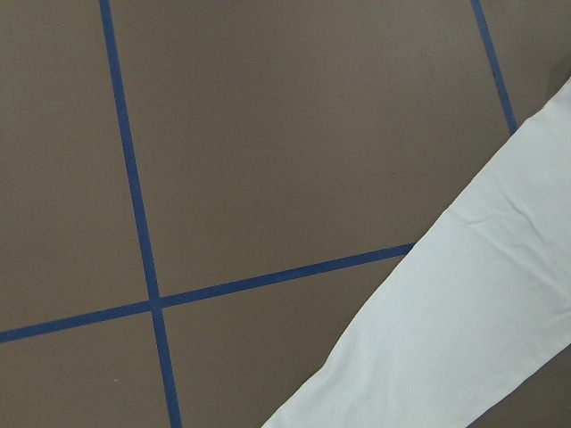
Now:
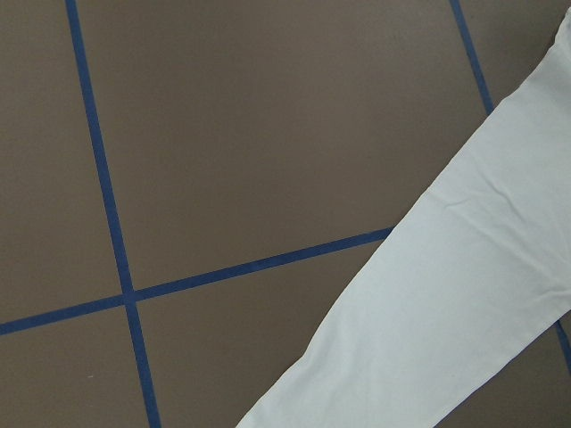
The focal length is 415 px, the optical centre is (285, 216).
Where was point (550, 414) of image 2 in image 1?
out of view
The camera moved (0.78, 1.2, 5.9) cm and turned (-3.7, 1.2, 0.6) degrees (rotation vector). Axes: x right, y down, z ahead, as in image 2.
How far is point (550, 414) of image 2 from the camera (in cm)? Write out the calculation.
In image 1: out of view, so can't triangulate
Depth by eye ≈ 36.0 cm
